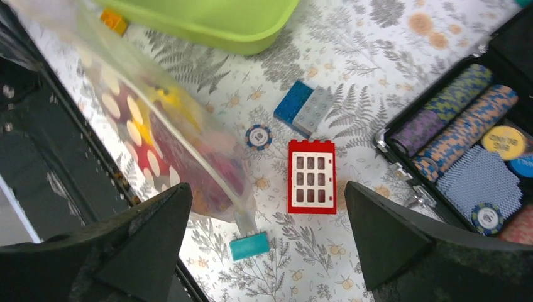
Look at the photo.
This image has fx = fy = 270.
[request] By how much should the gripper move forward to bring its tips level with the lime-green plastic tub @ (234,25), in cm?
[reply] 36.0
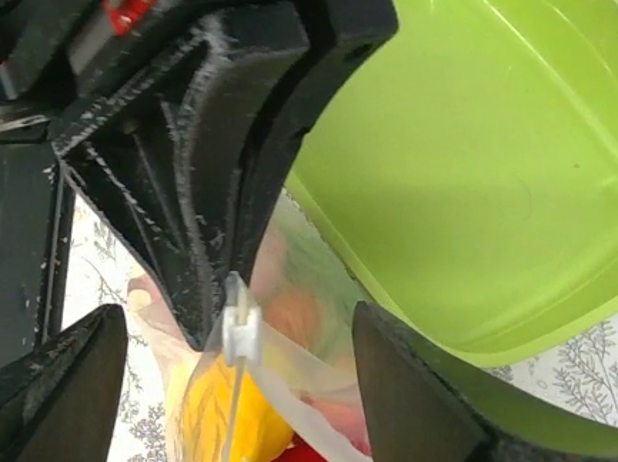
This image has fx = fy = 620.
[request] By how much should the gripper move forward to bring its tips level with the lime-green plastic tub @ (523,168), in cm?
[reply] 27.3
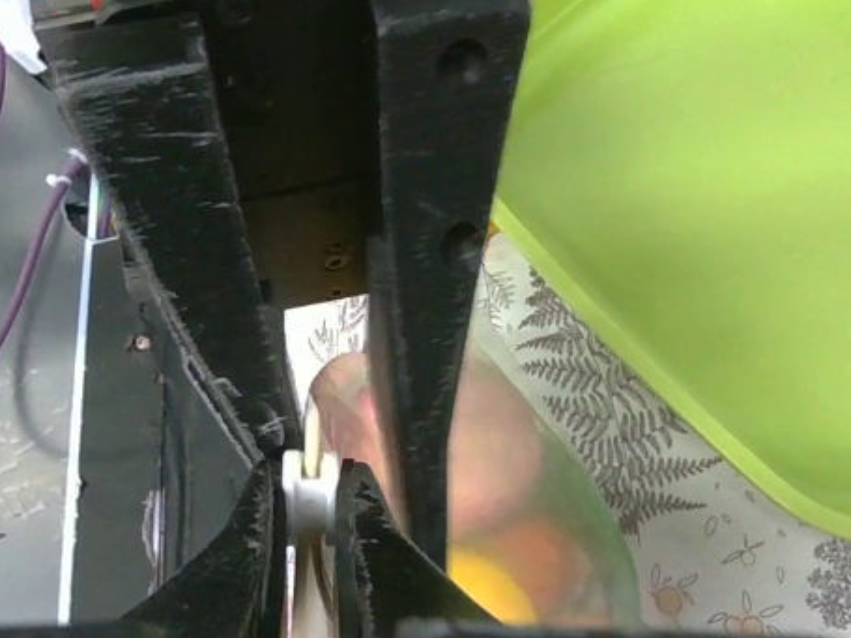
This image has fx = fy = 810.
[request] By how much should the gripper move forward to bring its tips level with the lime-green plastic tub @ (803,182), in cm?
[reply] 26.7
